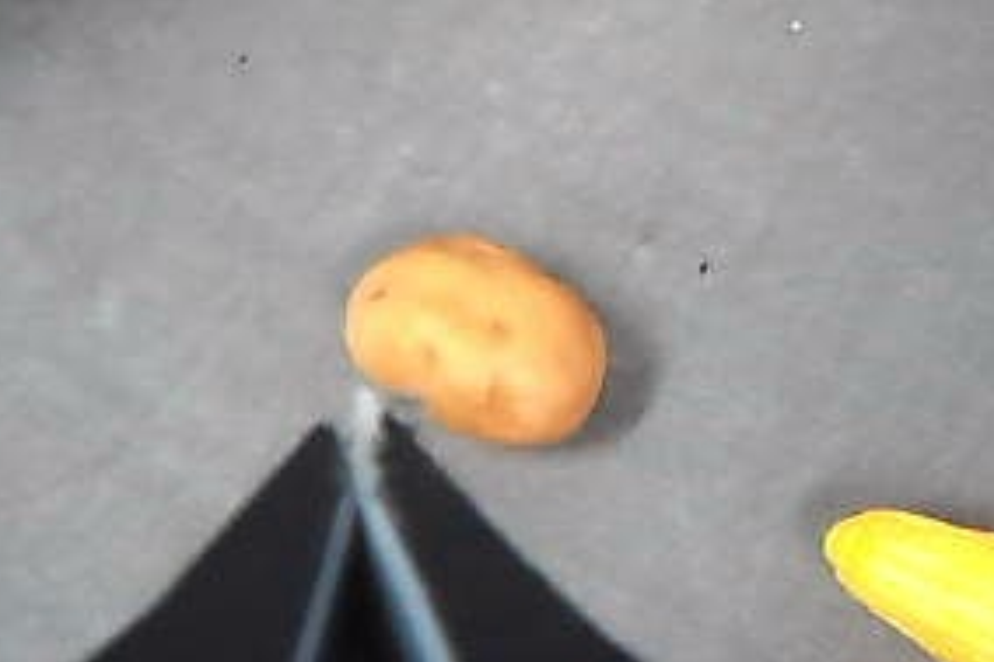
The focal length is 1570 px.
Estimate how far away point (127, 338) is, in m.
0.592
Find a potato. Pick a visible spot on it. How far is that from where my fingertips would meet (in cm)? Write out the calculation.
Where the fingertips would meet: at (362, 459), depth ≈ 13.4 cm
Potato: at (456, 320), depth ≈ 50.9 cm
Forward = object depth - fingertip depth = 50.9 - 13.4 = 37.5 cm
Right of the fingertips ≈ 3.0 cm
Down from the fingertips ≈ 2.8 cm
Total distance = sqrt(forward^2 + right^2 + down^2) = sqrt(37.5^2 + 3.0^2 + 2.8^2) = 37.7 cm
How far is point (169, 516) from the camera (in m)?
0.548
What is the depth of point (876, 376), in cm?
52.9
